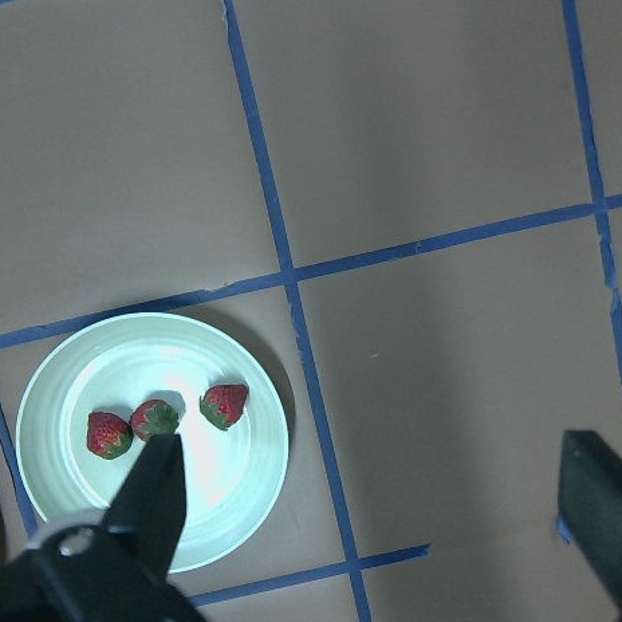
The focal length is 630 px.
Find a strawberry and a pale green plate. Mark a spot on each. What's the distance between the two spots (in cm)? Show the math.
Strawberry: pixel (221, 404), depth ≈ 44.8 cm
Pale green plate: pixel (132, 359), depth ≈ 46.6 cm
Difference across the image ≈ 7.6 cm
Depth difference = 46.6 - 44.8 = 1.8 cm
Distance = sqrt(difference across the image^2 + depth difference^2) = sqrt(7.6^2 + 1.8^2) = 7.8 cm
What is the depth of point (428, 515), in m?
0.497
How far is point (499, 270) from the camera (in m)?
0.473
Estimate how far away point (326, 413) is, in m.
0.484
